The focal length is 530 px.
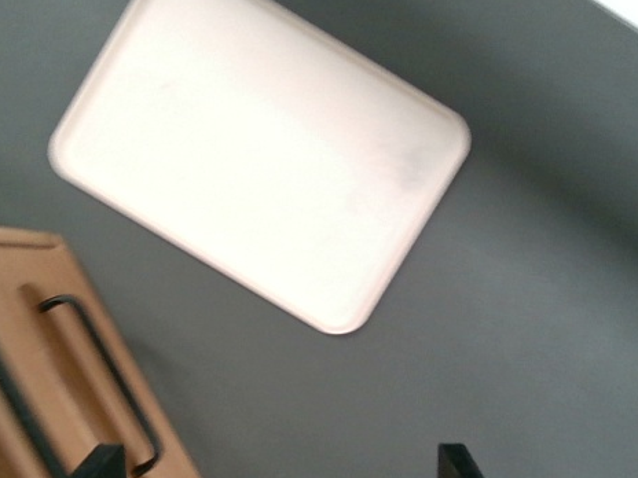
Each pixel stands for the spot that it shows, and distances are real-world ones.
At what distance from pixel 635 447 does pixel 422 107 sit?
440 mm

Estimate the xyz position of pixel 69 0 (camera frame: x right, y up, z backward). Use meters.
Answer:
(-0.265, 0.253, -0.570)

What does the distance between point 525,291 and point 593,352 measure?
0.331 feet

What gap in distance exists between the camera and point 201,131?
56.9cm

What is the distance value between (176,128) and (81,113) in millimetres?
102

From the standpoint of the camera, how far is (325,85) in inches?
22.60

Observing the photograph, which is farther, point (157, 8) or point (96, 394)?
point (157, 8)

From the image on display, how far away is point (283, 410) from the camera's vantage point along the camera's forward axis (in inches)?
22.19

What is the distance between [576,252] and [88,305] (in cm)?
51.9

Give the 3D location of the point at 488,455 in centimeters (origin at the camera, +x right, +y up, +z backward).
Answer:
(18.6, -23.8, -56.9)

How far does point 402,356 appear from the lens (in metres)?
0.57

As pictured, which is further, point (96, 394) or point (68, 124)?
point (68, 124)

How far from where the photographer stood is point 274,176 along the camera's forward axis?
0.57 meters

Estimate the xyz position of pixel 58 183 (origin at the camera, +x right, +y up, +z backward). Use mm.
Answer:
(-278, 59, -562)

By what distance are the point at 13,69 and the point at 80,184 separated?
5.61 inches

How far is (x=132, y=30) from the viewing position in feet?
1.87

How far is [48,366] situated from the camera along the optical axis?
1.305 ft

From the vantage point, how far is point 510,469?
22.39 inches

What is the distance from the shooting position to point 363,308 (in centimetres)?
56.7

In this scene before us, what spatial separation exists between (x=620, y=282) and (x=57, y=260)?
59.3 cm

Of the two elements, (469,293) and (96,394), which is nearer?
(96,394)
